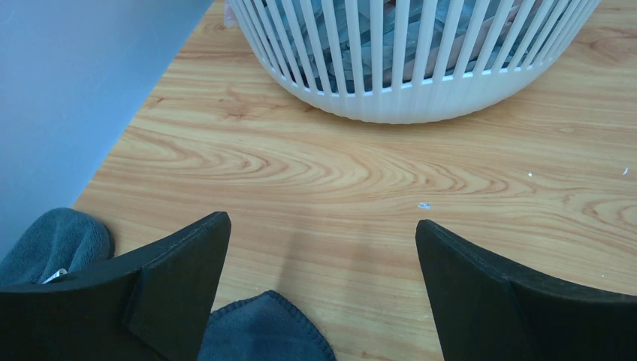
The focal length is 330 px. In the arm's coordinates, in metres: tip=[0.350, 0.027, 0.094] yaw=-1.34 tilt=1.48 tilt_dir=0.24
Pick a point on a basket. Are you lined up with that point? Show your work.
Basket: at (394, 62)
Going straight down, the gripper lands at: (339, 280)
Gap right in the image ≈ 0.043 m
Gap up in the image ≈ 0.098 m
Image right, in the arm's axes = (cos(yaw), sin(yaw)) = (cos(-1.34), sin(-1.34)) = (0.229, -0.973)
Image up, in the arm's axes = (-sin(yaw), cos(yaw)) = (0.973, 0.229)
Move = gap right · image right + gap up · image up = 0.043 · (0.229, -0.973) + 0.098 · (0.973, 0.229) = (0.105, -0.019) m
Target = tip + move = (0.350, 0.027) + (0.105, -0.019) = (0.455, 0.008) m
Distance to move = √(0.105² + (-0.019)²) = 0.107 m
Lined up (within 0.02 m)? 0.107 ≥ 0.02, so no
